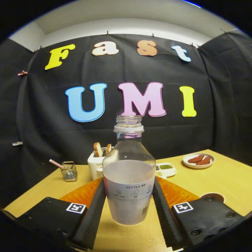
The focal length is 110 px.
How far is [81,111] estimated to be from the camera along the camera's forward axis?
0.760m

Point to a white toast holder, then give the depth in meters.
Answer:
(96,163), 0.420 meters

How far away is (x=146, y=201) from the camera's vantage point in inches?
4.22

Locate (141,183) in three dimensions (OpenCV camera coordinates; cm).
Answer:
(1.5, 6.4, 9.9)

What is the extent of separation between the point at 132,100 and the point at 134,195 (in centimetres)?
75.5

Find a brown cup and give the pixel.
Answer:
(220,197)

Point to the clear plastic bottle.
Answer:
(128, 174)

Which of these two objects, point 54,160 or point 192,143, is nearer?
point 54,160

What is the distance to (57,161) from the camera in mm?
749

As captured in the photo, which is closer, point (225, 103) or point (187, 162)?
point (187, 162)

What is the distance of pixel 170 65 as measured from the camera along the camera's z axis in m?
0.838

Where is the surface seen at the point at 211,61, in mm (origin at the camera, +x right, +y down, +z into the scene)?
(928, -854, 791)

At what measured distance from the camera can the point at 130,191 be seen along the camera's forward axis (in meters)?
0.097

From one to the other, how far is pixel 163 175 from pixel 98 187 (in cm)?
47.6

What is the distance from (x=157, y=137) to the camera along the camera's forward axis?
0.816m

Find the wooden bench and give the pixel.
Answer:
(233,182)

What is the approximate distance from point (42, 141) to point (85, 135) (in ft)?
1.292

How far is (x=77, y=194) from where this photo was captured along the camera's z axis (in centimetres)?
8.8

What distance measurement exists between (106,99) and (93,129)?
256 mm

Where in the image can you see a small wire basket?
[69, 171]

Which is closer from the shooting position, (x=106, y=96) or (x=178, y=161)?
(x=178, y=161)

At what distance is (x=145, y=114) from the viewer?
0.803m
